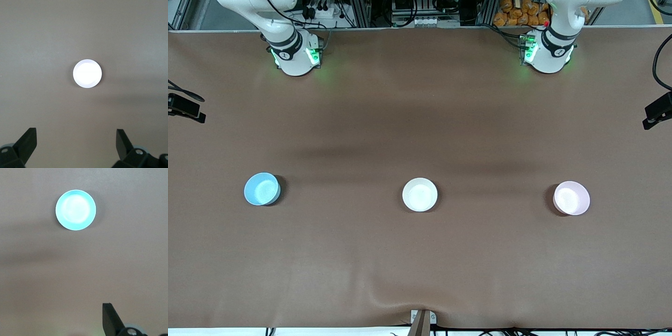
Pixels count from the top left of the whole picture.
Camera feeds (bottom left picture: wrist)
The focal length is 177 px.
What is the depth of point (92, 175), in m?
0.535
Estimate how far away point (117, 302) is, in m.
0.647
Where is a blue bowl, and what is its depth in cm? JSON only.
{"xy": [75, 209], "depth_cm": 56.2}
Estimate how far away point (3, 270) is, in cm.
64.1
